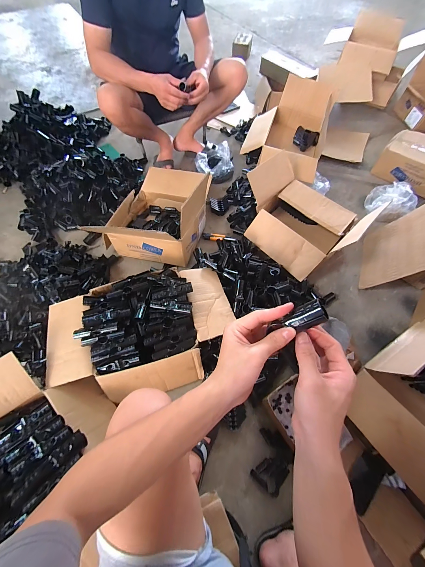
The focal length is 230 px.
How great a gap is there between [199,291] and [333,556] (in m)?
0.631

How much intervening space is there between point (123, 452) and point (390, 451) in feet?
2.266

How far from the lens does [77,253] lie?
976 mm

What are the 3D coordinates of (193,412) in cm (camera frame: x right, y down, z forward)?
(-2.3, 15.7, 28.1)

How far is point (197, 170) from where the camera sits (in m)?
1.238

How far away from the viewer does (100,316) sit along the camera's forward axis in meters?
0.683

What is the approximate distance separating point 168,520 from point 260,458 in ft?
1.350

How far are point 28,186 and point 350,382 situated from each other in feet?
5.037

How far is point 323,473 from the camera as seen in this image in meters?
0.254

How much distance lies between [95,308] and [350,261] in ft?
3.420

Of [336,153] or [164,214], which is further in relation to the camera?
[336,153]

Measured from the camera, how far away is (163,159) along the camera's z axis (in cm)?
128.5

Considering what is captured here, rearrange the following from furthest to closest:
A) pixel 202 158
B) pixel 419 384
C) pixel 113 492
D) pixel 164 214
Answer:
pixel 202 158
pixel 164 214
pixel 419 384
pixel 113 492

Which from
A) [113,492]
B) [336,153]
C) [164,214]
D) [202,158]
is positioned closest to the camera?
[113,492]

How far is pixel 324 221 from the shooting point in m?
0.989

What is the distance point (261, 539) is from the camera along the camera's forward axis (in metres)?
0.590

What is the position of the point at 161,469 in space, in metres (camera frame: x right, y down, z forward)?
(-0.062, 0.229, 0.286)

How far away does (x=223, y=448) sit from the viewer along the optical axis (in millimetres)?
689

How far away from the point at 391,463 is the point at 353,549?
19.98 inches

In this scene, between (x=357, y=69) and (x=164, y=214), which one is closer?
(x=164, y=214)

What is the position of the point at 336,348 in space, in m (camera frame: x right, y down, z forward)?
(0.161, 0.084, 0.300)

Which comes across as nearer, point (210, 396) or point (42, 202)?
point (210, 396)

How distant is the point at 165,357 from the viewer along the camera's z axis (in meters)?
0.687
